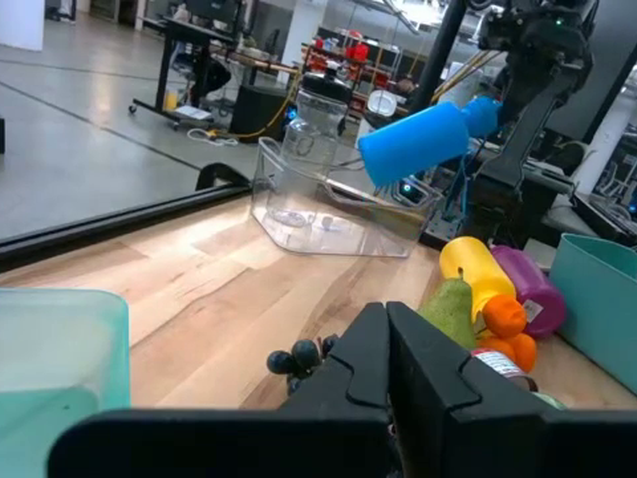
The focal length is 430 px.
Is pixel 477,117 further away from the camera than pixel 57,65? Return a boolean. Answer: false
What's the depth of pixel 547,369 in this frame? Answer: approx. 47.0 cm
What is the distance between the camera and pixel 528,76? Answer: approx. 52.0 cm
